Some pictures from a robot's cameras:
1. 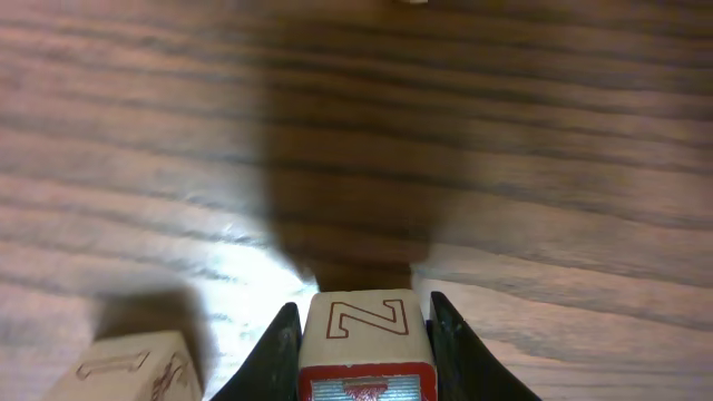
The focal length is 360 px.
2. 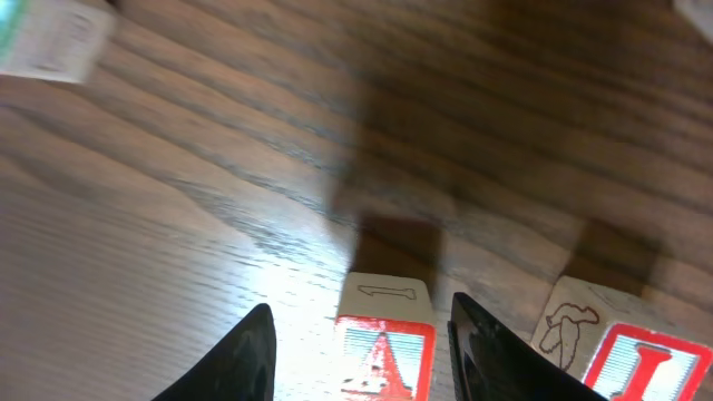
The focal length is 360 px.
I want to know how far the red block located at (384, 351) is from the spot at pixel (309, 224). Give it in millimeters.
~50 mm
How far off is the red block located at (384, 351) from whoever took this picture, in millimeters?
~105 mm
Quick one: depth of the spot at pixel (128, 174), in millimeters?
~132 mm
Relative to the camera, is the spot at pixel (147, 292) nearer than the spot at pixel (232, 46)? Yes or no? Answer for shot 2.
no
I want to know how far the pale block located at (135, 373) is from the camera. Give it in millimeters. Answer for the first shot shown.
~96 mm
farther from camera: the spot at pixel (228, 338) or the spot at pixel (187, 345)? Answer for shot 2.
the spot at pixel (187, 345)
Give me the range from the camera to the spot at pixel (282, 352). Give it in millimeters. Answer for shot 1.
~71 mm
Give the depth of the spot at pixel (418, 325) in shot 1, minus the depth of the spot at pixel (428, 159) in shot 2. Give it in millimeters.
-39 mm
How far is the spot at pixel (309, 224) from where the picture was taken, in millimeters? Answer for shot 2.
~131 mm
